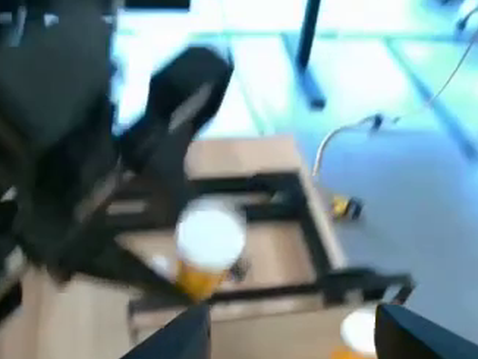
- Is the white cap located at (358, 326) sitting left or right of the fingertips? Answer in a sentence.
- To center on the white cap located at (358, 326), the arm must translate right.
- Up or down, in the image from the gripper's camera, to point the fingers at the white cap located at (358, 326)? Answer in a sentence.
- In this camera frame, the fingers aim at the white cap located at (358, 326) once they move down.
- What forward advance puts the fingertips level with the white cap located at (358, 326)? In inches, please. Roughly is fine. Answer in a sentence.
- The remaining forward travel before the fingers are even with the white cap located at (358, 326) is 6 inches.
